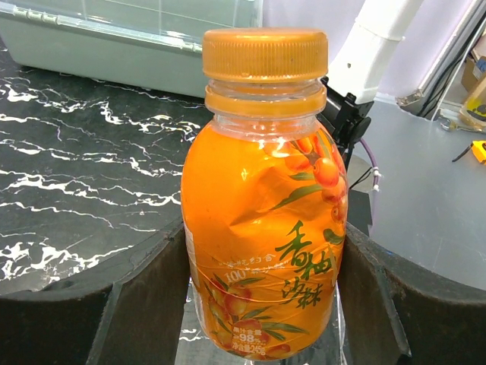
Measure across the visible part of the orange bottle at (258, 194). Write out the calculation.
True size ~ 5.5 cm
Edge pixels: (181, 194), (346, 194)
Size in the image = 346 - 181 = 165 px
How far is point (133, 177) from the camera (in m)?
0.457
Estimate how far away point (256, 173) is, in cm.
9.7
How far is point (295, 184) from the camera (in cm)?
10.0
